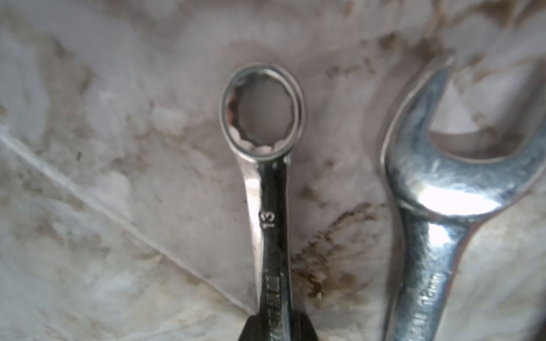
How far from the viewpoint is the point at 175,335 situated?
0.106 m

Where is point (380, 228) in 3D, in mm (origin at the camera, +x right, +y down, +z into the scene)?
(30, 15, 64)

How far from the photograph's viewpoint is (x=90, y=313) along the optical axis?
0.116 metres

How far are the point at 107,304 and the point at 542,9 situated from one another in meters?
0.167

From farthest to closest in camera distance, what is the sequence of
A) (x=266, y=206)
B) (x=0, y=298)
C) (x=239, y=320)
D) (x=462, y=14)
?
(x=0, y=298)
(x=239, y=320)
(x=266, y=206)
(x=462, y=14)

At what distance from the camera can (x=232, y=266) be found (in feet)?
0.269

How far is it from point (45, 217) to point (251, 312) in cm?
9.0

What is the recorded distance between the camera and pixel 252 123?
64 millimetres

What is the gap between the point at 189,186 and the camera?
0.073 meters

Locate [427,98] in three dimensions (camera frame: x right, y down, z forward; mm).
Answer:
(33, -14, 51)

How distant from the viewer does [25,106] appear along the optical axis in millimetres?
77

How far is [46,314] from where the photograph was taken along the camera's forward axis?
12.7 centimetres

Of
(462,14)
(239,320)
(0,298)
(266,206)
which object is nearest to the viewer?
(462,14)

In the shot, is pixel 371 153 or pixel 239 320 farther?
pixel 239 320

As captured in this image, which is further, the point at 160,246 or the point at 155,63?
the point at 160,246

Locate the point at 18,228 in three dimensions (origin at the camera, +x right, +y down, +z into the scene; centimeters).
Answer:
(-10.9, 2.4, 10.2)

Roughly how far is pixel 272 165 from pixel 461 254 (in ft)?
0.185

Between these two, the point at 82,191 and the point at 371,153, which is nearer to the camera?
the point at 371,153

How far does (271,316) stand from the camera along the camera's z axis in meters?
0.077

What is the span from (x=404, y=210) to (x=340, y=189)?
1.7cm

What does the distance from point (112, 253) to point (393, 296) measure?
10.6 centimetres

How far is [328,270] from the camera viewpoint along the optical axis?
0.073 meters
